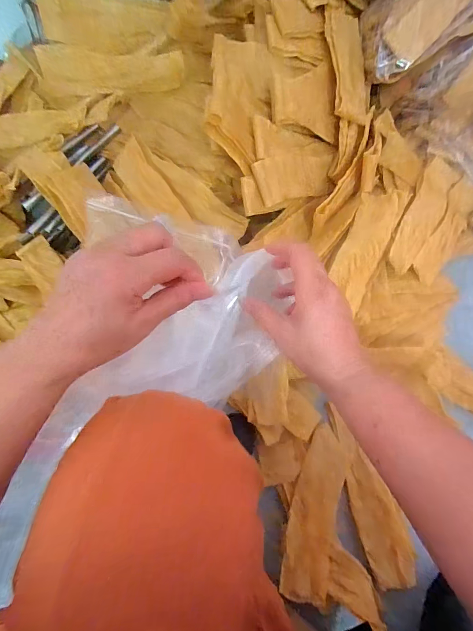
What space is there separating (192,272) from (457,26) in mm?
832

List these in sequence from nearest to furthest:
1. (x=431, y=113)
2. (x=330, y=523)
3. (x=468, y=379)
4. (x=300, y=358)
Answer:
(x=300, y=358) < (x=330, y=523) < (x=468, y=379) < (x=431, y=113)

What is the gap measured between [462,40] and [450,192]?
291mm

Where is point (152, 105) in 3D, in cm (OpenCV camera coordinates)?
(-19.2, -48.2, 73.7)

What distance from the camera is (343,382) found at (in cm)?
26.4

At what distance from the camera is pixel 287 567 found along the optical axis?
1.733 ft

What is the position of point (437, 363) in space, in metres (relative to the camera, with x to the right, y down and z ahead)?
(0.415, 0.099, 0.664)

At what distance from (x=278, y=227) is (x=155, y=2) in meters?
0.533

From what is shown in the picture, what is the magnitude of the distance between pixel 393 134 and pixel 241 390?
0.662 metres

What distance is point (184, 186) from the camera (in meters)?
0.642

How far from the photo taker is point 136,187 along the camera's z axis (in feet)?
2.158

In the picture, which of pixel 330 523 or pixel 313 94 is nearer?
pixel 330 523

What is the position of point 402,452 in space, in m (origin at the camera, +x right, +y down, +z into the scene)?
(0.119, 0.099, 0.232)

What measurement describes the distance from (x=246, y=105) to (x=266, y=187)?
17.5 centimetres

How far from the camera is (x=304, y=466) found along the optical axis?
60.6 cm

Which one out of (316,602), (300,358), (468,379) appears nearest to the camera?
(300,358)

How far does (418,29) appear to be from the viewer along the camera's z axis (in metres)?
0.646

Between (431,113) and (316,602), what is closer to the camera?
(316,602)

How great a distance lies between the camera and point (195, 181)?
64.3cm

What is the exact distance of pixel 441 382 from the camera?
0.663 meters

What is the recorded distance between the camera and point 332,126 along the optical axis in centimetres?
71.1

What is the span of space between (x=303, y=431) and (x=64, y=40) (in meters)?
0.913

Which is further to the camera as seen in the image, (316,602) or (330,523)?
(330,523)
